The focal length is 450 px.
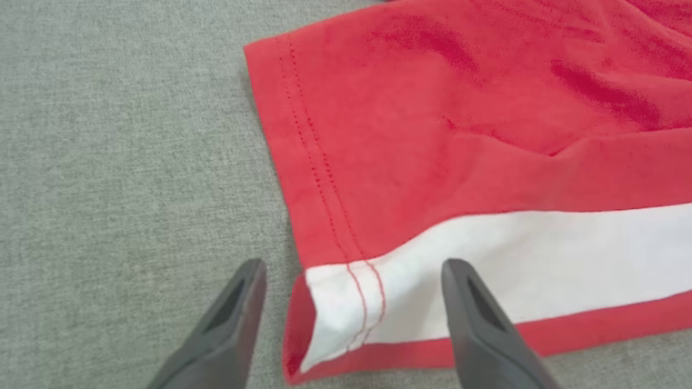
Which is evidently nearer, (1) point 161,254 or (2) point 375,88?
(1) point 161,254

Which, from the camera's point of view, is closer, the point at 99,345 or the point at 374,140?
the point at 99,345

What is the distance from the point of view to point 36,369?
0.358 feet

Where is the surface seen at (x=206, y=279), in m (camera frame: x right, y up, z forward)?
(-0.041, -0.025, 0.130)

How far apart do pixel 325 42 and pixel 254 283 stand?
11.4 centimetres

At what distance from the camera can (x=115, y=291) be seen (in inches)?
4.85

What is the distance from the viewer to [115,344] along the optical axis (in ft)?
0.38

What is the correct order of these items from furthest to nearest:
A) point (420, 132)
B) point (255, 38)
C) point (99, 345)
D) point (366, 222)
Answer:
point (255, 38), point (420, 132), point (366, 222), point (99, 345)

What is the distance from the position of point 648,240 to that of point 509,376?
0.13 meters

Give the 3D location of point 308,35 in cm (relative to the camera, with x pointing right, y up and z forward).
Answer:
(-1.5, 6.1, 17.7)

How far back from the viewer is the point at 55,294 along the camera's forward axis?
0.12 metres

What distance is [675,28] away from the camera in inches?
9.91

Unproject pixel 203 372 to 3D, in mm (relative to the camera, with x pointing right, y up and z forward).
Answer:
(-24, -29, 72)

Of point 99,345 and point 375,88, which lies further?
point 375,88

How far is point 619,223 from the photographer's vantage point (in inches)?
6.58

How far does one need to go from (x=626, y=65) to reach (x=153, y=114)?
21.7 cm

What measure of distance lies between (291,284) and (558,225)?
9.6 cm

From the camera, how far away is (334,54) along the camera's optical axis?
17.8 centimetres

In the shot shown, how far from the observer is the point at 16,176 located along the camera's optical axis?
0.451 ft

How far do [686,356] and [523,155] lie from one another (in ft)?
0.30

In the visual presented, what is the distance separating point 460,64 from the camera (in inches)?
7.77

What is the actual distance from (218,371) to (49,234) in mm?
86

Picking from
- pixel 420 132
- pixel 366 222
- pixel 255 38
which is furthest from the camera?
pixel 255 38
